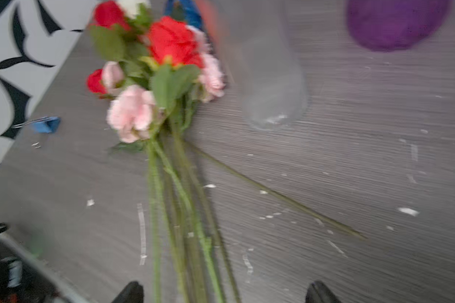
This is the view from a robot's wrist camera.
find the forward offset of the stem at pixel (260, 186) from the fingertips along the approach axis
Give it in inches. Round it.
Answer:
7
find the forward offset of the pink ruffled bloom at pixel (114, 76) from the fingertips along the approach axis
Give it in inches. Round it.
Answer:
13
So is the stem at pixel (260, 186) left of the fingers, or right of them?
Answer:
right
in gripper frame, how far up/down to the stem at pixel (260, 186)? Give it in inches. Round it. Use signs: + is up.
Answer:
-3
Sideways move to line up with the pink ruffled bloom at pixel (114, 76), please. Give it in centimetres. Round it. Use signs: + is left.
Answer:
+17
